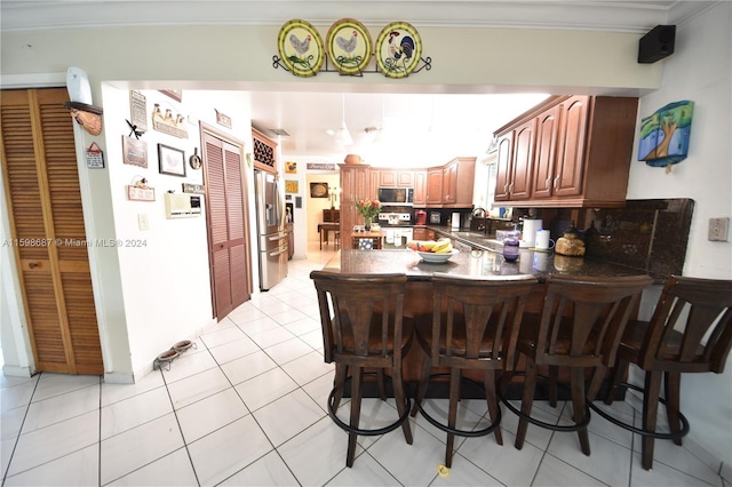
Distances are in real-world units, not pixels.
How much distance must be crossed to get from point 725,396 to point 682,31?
2071mm

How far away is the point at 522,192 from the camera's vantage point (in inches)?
99.3

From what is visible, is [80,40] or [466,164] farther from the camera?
[466,164]

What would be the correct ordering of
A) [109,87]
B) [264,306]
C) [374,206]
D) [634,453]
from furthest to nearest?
[374,206] → [264,306] → [109,87] → [634,453]

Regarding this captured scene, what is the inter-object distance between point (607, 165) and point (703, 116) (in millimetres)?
456

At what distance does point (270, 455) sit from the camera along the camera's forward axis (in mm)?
1348

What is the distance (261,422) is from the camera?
1.55 m

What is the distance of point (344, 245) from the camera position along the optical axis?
571 cm

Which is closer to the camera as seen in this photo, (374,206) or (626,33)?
(626,33)

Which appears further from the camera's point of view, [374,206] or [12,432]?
[374,206]

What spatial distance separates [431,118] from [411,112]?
283 mm

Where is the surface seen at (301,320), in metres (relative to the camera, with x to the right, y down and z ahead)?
(-0.76, 0.91, 2.96)

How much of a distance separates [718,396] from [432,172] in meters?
4.99

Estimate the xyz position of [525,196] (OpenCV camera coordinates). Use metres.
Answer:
(1.56, -0.46, 2.46)

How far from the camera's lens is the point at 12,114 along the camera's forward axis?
5.49 feet

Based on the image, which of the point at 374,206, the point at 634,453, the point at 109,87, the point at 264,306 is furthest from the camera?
the point at 374,206

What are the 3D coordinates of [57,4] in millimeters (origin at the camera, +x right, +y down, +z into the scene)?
(-1831, -1423, 1491)

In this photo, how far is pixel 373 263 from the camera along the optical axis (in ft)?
5.96

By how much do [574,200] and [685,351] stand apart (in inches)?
42.7

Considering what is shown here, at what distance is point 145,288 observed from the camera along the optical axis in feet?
6.36

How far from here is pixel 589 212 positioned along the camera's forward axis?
85.4 inches

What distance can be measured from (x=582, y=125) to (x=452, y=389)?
2033 mm

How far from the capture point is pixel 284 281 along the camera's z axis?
448 centimetres
